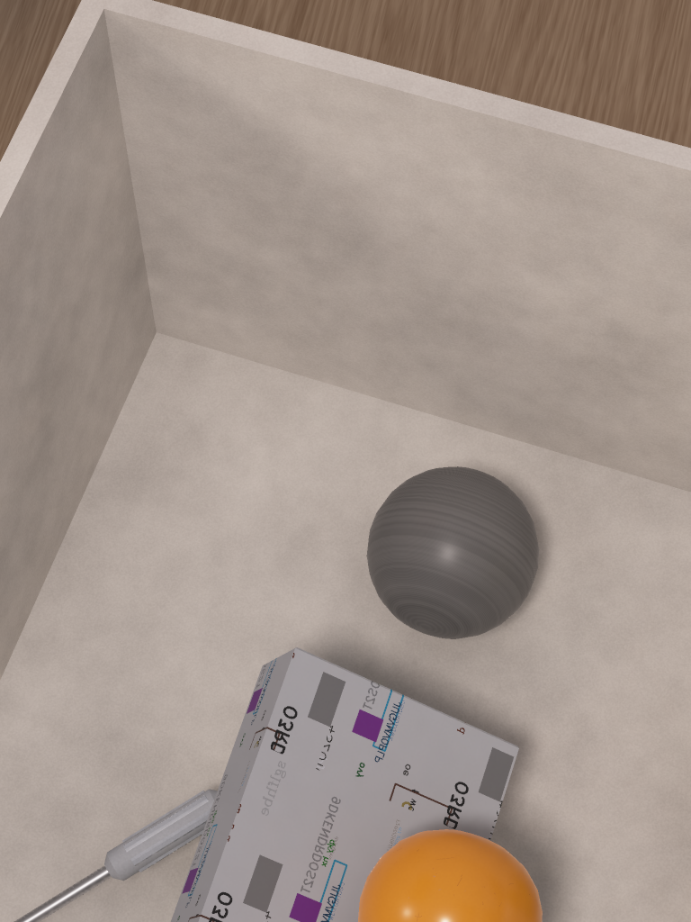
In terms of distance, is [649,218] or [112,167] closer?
[649,218]

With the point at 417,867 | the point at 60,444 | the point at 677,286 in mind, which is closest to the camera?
the point at 417,867

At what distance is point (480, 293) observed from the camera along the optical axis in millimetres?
905

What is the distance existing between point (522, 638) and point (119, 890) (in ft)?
0.61

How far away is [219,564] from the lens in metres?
0.97

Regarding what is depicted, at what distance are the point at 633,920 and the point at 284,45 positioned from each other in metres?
0.35

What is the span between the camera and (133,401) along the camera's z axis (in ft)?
3.30

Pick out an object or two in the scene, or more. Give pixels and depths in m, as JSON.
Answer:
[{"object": "screwdriver", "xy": [139, 851], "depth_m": 0.892}]

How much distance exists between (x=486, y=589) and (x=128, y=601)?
15.2 centimetres

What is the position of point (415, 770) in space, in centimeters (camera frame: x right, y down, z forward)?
(2.5, 10.9, 84.7)

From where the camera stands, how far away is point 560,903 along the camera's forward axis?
2.959 feet

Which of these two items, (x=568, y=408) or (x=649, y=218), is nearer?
(x=649, y=218)

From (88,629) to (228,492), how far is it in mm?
81

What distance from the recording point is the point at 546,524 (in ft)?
3.20

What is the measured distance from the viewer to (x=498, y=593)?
908mm

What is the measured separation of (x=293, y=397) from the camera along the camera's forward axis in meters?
1.00

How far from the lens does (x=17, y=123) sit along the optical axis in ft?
3.53

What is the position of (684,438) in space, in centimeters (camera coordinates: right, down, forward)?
(13.3, -0.9, 94.7)
